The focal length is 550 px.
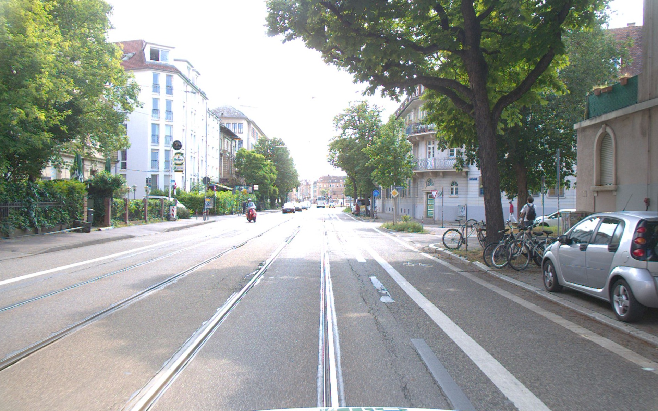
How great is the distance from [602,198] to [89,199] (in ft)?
77.5

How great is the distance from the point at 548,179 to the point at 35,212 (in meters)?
25.9

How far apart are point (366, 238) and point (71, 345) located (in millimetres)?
19515

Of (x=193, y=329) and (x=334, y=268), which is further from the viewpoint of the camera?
(x=334, y=268)

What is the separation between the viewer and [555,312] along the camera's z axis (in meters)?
8.29

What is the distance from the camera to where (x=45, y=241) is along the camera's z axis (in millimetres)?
19342

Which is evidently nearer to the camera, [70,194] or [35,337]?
[35,337]

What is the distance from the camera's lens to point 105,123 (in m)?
23.0

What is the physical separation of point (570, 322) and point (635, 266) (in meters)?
1.13

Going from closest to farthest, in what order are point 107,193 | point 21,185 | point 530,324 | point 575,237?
point 530,324 < point 575,237 < point 21,185 < point 107,193

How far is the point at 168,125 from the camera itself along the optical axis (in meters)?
62.6

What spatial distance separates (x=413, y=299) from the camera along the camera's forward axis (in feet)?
29.2

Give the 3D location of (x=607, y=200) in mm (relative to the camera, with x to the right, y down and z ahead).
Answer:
(8788, -50, 17812)

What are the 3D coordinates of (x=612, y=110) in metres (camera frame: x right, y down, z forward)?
(8.88, -2.80, 17.67)

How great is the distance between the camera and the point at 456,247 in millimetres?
18656

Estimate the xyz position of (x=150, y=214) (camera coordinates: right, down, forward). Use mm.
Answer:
(-11823, 791, 35624)

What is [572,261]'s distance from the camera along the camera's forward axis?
939 centimetres

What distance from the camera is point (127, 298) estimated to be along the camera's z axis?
859 centimetres

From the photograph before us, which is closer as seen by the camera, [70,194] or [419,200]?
[70,194]

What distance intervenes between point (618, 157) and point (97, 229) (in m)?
22.0

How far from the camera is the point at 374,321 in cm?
716

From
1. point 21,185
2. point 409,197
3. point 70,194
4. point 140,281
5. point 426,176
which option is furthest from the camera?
point 409,197

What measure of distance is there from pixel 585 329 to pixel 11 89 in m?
19.7
